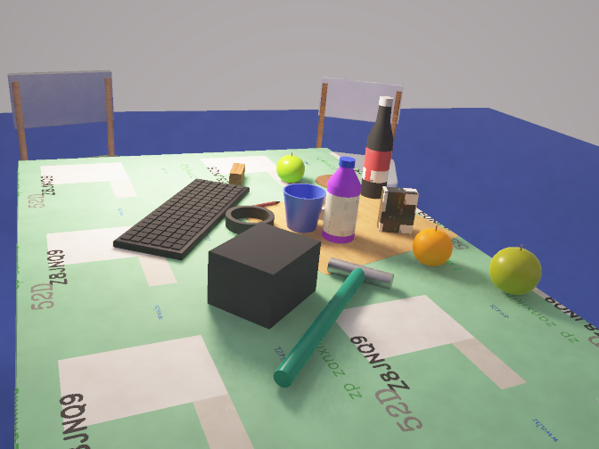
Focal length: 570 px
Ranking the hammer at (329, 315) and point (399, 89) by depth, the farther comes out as point (399, 89).
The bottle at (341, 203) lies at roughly 105.1 centimetres from the camera.
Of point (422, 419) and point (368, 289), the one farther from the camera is point (368, 289).
